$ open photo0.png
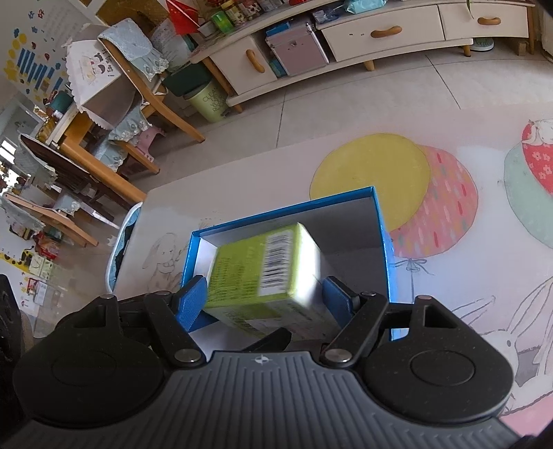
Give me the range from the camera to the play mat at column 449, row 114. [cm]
24.4cm

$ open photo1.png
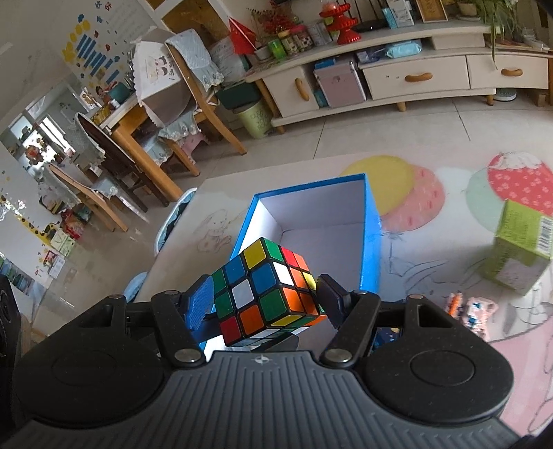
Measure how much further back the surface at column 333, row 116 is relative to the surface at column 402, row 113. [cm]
28.9cm

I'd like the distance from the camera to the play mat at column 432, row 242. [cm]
28.8cm

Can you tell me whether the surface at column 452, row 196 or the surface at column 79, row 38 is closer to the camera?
the surface at column 452, row 196

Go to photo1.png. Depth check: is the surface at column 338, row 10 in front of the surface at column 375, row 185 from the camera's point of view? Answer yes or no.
no

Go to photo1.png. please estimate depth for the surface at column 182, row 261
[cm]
53.2cm

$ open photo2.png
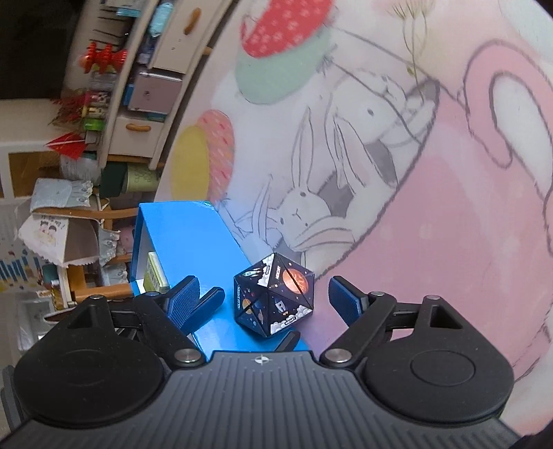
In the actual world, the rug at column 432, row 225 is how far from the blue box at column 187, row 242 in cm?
22.2cm

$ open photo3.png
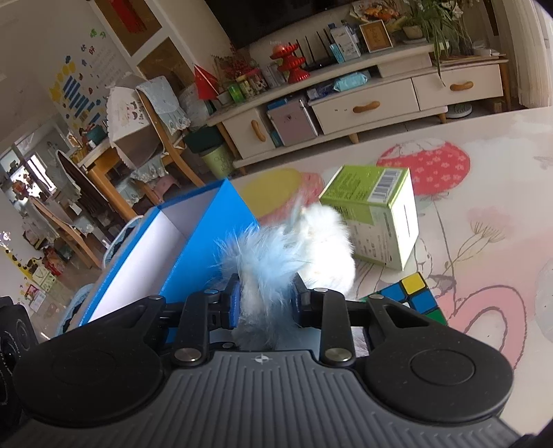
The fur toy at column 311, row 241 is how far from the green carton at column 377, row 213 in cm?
7.7cm

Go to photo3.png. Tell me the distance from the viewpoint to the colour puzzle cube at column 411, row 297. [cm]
15.0cm

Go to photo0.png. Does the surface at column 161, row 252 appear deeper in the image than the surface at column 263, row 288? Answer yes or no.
yes

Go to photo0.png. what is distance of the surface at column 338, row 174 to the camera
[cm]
29.7cm

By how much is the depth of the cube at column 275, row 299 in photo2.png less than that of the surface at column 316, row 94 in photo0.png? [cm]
95.5cm

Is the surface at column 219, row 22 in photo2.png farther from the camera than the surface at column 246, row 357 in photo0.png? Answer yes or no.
yes

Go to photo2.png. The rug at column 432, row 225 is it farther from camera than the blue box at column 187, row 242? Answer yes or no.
no

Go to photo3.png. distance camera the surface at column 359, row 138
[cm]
134.5cm

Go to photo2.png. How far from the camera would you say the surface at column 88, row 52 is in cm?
77.6cm

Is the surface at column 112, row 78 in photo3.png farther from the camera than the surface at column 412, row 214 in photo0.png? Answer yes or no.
yes

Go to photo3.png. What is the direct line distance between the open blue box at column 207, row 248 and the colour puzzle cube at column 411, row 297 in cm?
21.2cm

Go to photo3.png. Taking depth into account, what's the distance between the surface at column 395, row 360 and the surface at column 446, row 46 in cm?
136.9cm

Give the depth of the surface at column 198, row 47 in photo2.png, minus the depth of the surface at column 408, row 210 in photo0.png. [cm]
78.7cm

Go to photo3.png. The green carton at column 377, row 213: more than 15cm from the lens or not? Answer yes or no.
yes

